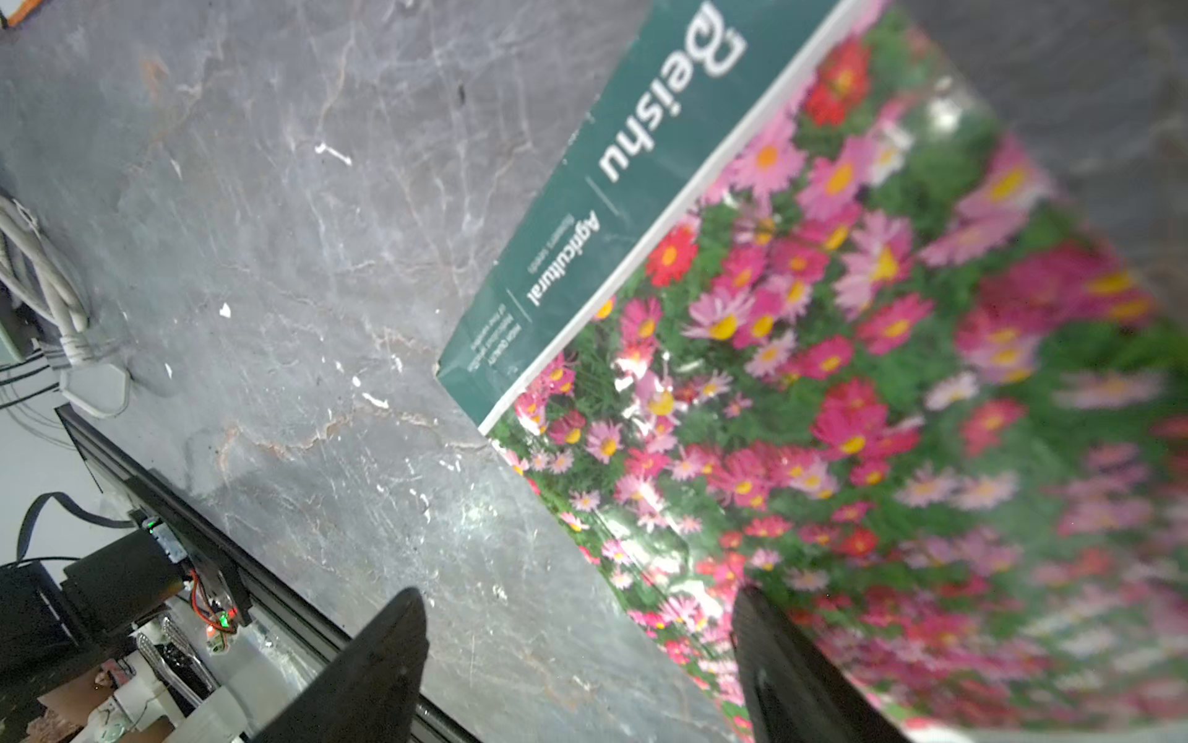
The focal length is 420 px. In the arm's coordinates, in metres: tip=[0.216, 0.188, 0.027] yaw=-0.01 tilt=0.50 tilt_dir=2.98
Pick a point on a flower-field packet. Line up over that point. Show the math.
Flower-field packet: at (836, 355)
Spot straight below the gripper: (614, 555)
Gap right in the picture ≈ 0.038 m
Gap up in the picture ≈ 0.059 m
Picture right, in the arm's axes = (cos(yaw), sin(yaw)) = (cos(-0.01), sin(-0.01)) = (1.000, -0.010)
Picture up, in the arm's axes = (-sin(yaw), cos(yaw)) = (0.010, 1.000)
Move = gap right × picture right + gap up × picture up = 0.038 × (1.000, -0.010) + 0.059 × (0.010, 1.000) = (0.039, 0.059) m
New position = tip + move = (0.216, 0.188) + (0.039, 0.059) = (0.255, 0.247) m
Length of the move = √(0.039² + 0.059²) = 0.071 m
Lined up to begin with (within 0.02 m)? 0.071 ≥ 0.02, so no
